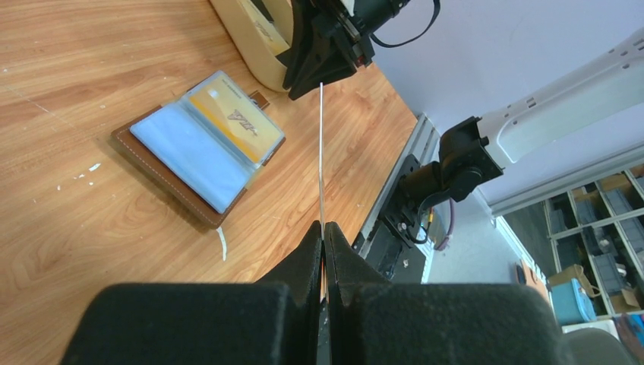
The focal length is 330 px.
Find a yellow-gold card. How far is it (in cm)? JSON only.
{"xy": [231, 114], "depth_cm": 32.1}
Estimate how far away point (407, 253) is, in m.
0.454
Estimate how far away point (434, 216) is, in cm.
56.4
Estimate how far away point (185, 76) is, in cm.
32.3
